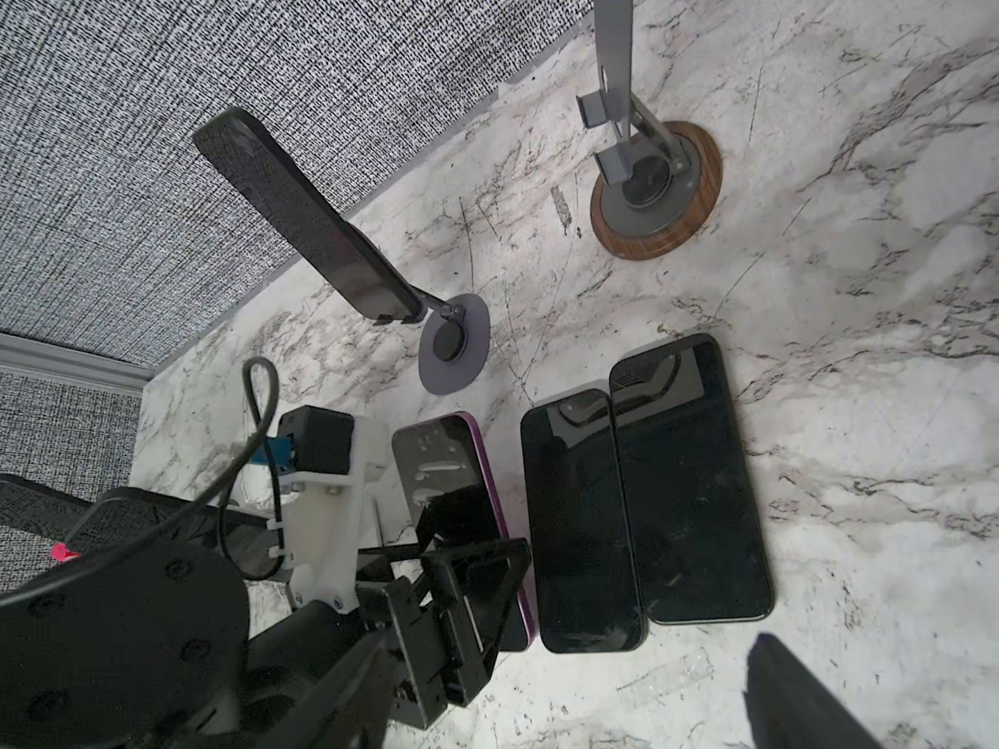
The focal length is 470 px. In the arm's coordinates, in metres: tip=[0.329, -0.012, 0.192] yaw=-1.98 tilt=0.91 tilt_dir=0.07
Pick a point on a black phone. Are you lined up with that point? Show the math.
Black phone: at (591, 613)
Spot straight below the gripper: (734, 598)
Error right in the picture ≈ -0.084 m
Error up in the picture ≈ -0.010 m
Picture right, in the arm's axes = (cos(yaw), sin(yaw)) = (cos(-1.98), sin(-1.98)) = (-0.398, -0.917)
Picture up, in the arm's axes = (-sin(yaw), cos(yaw)) = (0.917, -0.398)
Move = error right × picture right + error up × picture up = -0.084 × (-0.398, -0.917) + (-0.010) × (0.917, -0.398) = (0.024, 0.081) m
Target = tip + move = (0.329, -0.012) + (0.024, 0.081) = (0.353, 0.069) m
Length of the move = √(0.024² + 0.081²) = 0.084 m
Lined up (within 0.02 m)? 0.084 ≥ 0.02, so no
